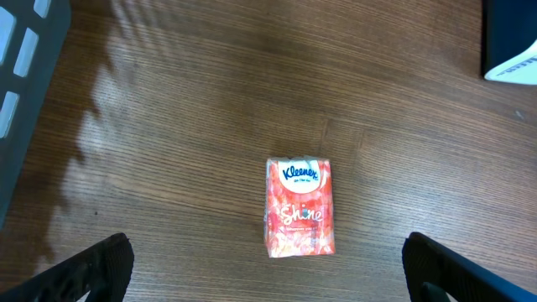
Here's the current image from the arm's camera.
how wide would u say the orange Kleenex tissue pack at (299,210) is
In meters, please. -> That'd be about 0.051 m.
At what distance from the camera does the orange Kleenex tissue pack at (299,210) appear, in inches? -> Looks like 8.1 in.
